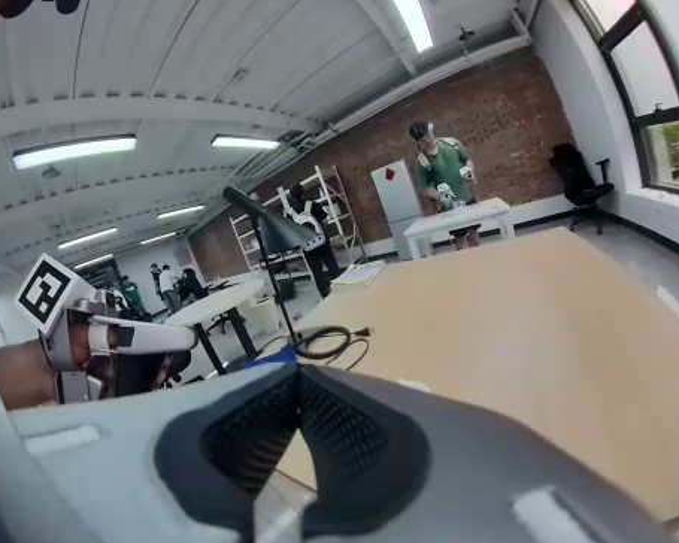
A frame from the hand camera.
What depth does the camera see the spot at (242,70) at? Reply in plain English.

The spot at (242,70) lies at roughly 162.0 cm from the camera.

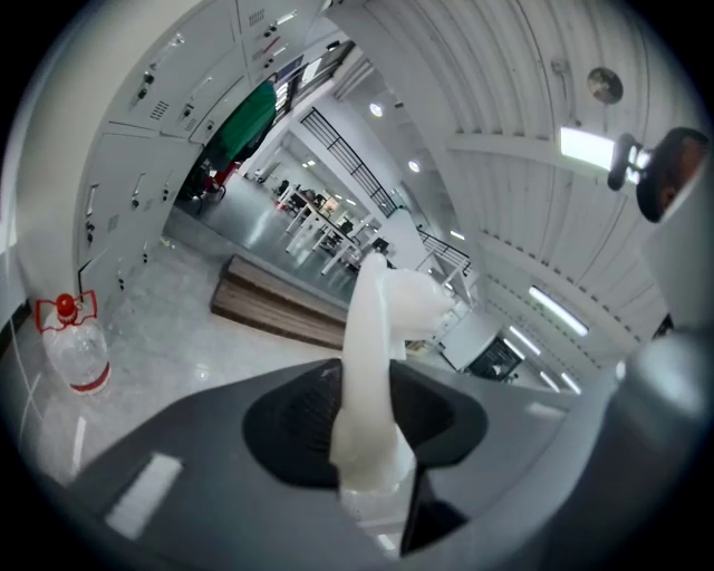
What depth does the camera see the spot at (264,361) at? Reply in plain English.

The spot at (264,361) lies at roughly 103.6 cm from the camera.

